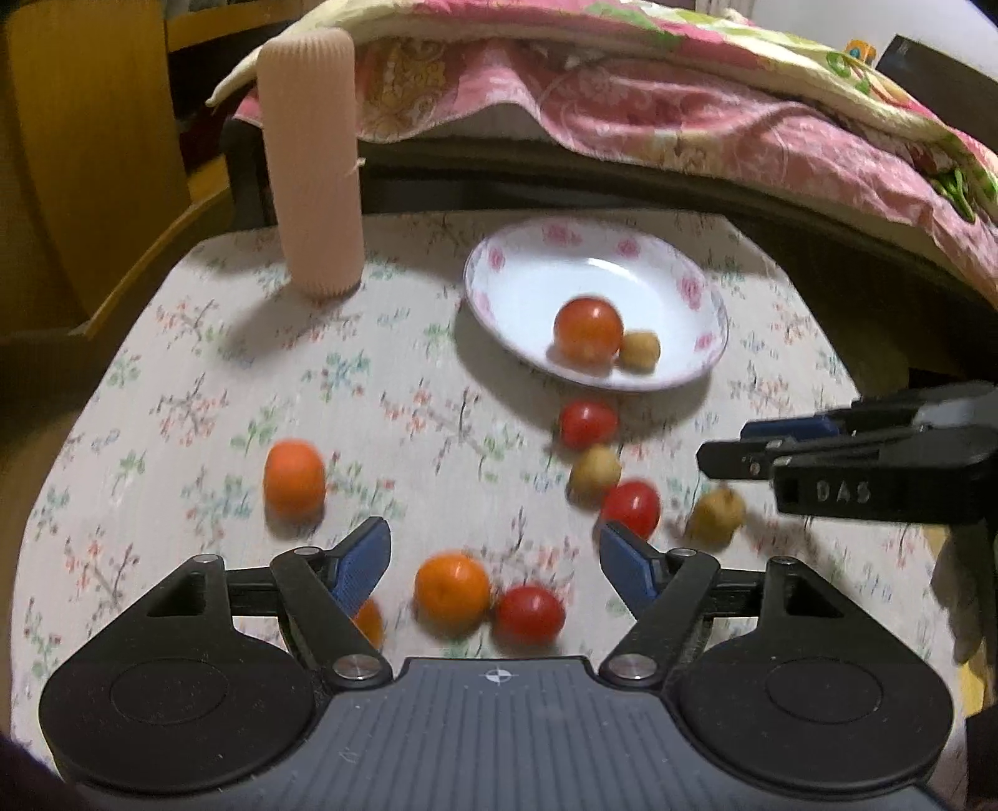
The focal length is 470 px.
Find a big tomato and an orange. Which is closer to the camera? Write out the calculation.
Big tomato: pixel (588, 329), depth: about 26.0 cm
Orange: pixel (453, 591), depth: about 17.9 cm
Compare the depths: 17.9 < 26.0
Closer: orange
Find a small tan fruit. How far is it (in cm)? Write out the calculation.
Location: (638, 351)
Opposite edges: (636, 373), (645, 330)
Apparent span = sqrt((645 - 636)^2 + (373 - 330)^2) = 44 px
True span: about 2.7 cm
Depth = focal length * true span / apparent span = 470 * 2.7 / 44 = 28.8 cm
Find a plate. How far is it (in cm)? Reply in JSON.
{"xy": [499, 294], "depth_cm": 31.1}
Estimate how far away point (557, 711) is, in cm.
5.1
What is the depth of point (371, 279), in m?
0.333
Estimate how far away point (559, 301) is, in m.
0.322
